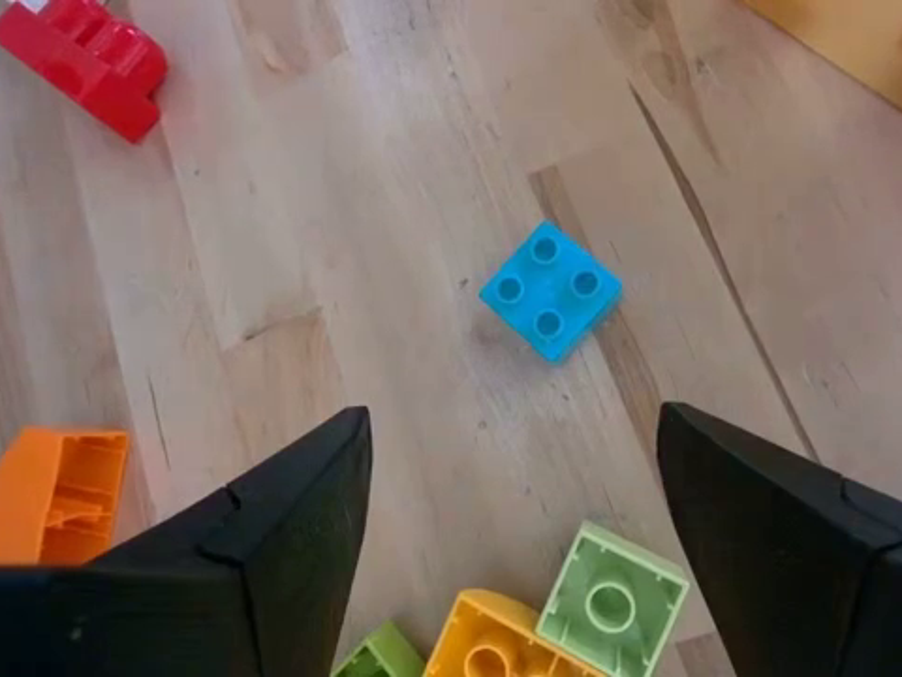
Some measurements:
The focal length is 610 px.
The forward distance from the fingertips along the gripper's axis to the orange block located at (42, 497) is 7.9 centimeters.
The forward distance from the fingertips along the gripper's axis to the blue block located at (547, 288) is 8.3 centimeters.
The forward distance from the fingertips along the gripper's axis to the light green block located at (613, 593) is 3.7 centimeters.
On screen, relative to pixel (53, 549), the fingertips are higher.
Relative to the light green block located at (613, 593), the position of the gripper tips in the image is higher.
